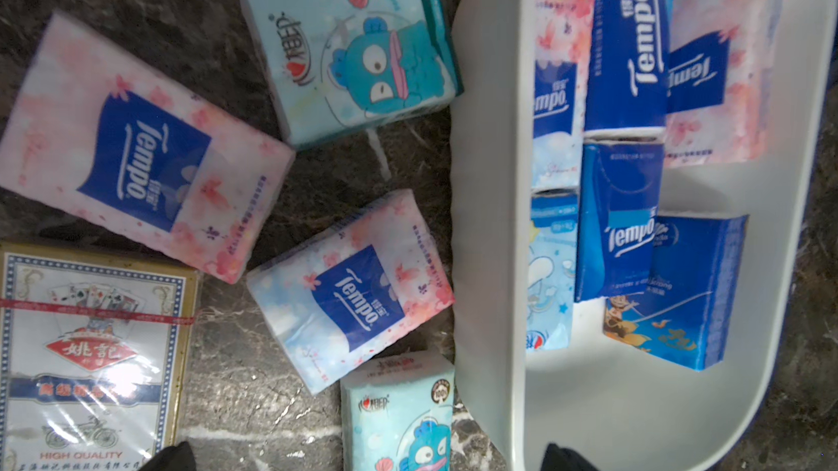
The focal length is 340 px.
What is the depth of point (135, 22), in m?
0.12
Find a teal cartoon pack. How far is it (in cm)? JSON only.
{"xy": [352, 36], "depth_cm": 12.1}
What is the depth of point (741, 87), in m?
0.15
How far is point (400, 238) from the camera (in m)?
0.14
